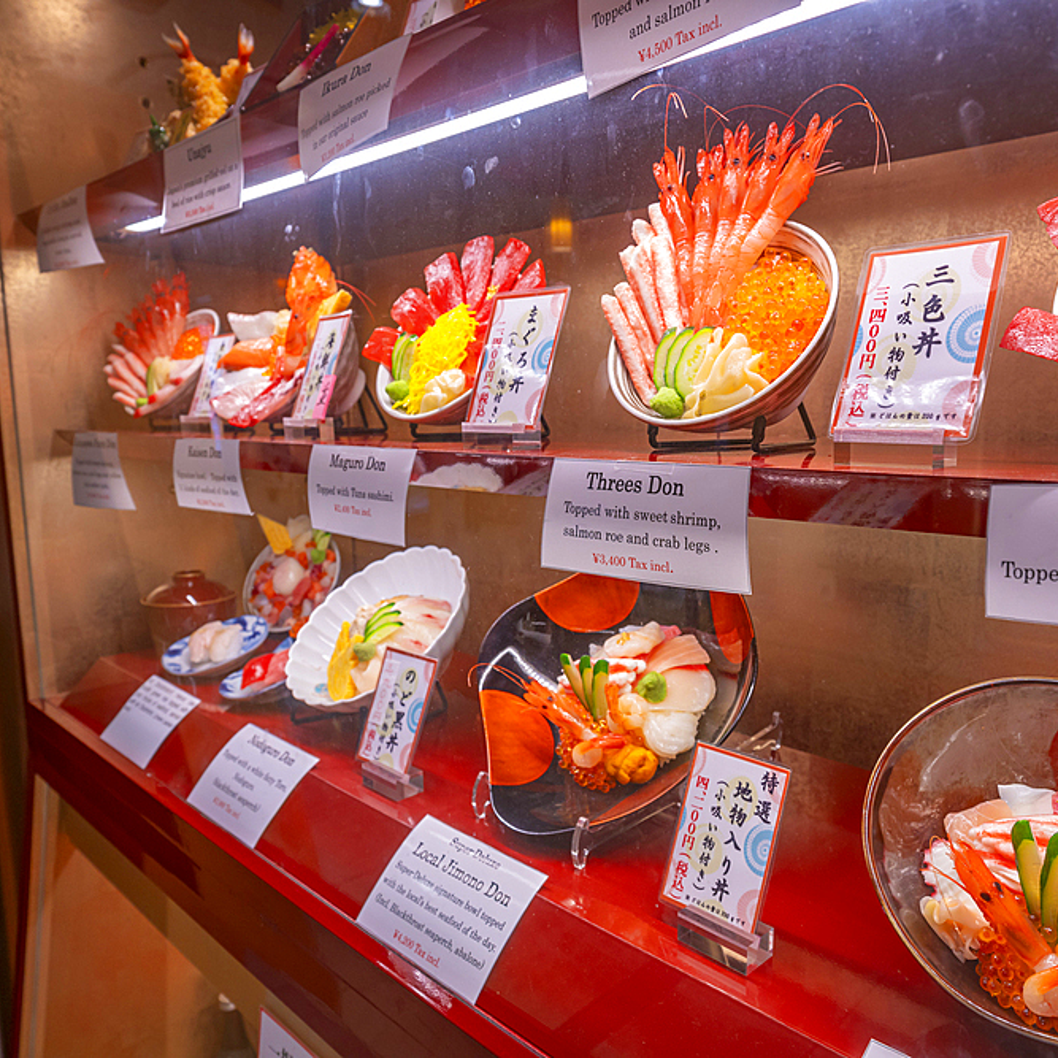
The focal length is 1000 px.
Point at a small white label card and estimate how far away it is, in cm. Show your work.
Position in the image: (922, 341)
Edges: (881, 441), (965, 238)
Apparent span = √((965 - 881)² + (441 - 238)²) = 220 px
Physical span ≈ 12.1 cm
Depth = focal length · physical span / apparent span = 1000 · 12.1 / 220 = 55.0 cm
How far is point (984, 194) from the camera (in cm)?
67.1
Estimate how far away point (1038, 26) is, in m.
0.589
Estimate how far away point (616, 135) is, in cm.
72.7
